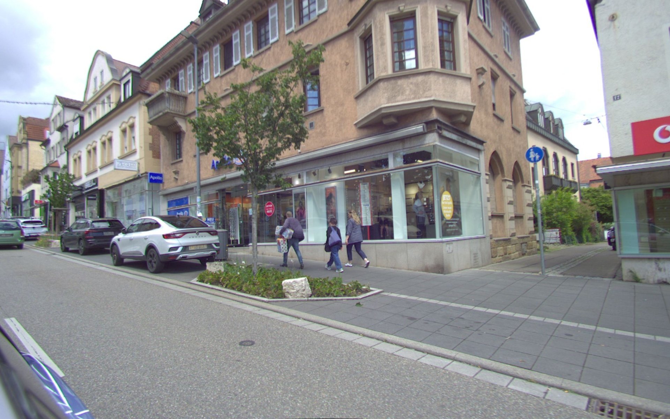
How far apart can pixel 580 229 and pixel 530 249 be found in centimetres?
1812

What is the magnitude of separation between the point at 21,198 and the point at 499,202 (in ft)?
195

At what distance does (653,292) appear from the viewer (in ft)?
21.5

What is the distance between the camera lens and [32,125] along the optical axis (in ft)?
163

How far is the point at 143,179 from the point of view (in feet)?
70.4

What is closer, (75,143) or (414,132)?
(414,132)

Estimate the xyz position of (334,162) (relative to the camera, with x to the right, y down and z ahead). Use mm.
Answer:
(154, -1428, 11257)

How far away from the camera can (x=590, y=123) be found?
71.7 ft

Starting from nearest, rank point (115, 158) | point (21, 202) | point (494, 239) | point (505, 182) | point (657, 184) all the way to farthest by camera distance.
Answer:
1. point (657, 184)
2. point (494, 239)
3. point (505, 182)
4. point (115, 158)
5. point (21, 202)

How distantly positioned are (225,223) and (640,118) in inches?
654

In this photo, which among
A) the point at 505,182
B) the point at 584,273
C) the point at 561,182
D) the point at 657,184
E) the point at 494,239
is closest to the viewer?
the point at 657,184

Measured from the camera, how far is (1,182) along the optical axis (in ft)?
208

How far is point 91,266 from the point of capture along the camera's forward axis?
1188 cm

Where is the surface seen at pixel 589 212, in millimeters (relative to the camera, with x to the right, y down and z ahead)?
(20397, 352, 27287)

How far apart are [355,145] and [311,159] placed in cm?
190

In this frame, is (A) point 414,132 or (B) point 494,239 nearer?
(A) point 414,132

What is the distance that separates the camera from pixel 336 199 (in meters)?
11.8

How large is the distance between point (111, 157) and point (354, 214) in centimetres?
2340

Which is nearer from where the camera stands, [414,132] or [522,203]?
[414,132]

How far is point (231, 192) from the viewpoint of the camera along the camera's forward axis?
16.6 m

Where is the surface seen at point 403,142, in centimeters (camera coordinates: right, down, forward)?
(205, -177, 963)

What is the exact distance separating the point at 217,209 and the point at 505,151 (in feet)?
43.2

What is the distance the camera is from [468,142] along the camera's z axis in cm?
1041
